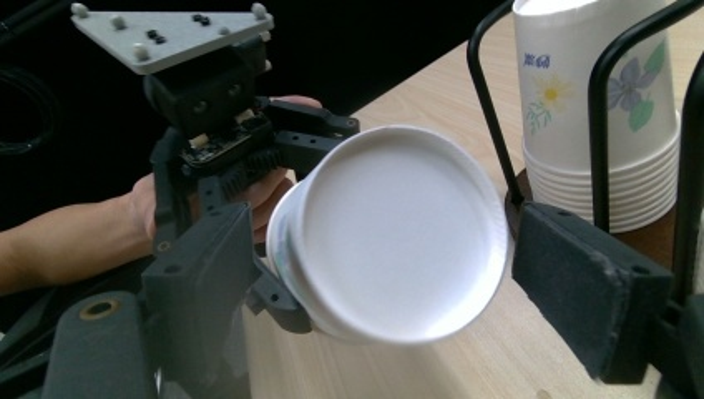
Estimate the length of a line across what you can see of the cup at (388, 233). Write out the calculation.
Real span ≈ 5.4 cm
Edge pixels: (329, 154), (459, 328)
Span in the image = √((459 - 329)² + (328 - 154)²) = 217 px
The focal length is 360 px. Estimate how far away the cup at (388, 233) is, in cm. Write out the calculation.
Depth = focal length · real span / span in the image = 360 · 5.4 / 217 = 9.0 cm
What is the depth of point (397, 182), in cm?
9.6
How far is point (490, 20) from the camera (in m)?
0.19
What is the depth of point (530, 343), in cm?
18.7
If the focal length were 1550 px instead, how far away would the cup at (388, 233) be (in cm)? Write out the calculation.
Depth = focal length · real span / span in the image = 1550 · 5.4 / 217 = 38.6 cm
